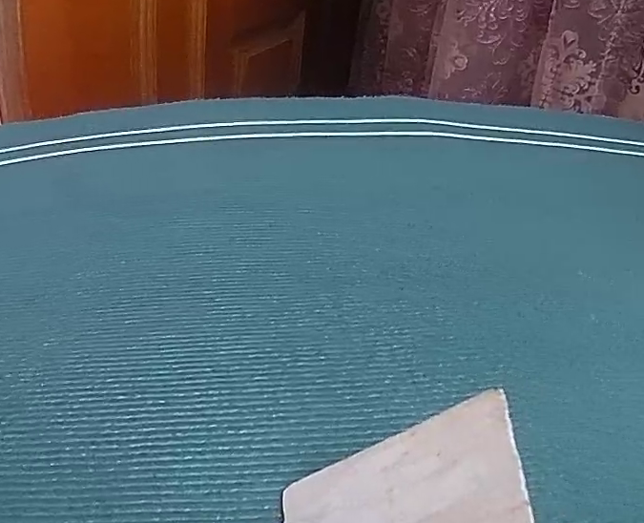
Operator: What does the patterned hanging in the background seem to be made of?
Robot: It seems to be made of fabric, like a curtain.
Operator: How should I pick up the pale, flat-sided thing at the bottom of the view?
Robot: Hold it gently by its sides and take care around its pointed corner, since its material isn't clear.
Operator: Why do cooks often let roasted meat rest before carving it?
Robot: Resting helps the meat hold on to its juices when it is cut.
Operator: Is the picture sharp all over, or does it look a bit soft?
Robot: It looks a bit soft, with fine details slightly smeared.
Operator: nearer the camera? the point at (556, 315) or the spot located at (405, 498)
Robot: The spot located at (405, 498)
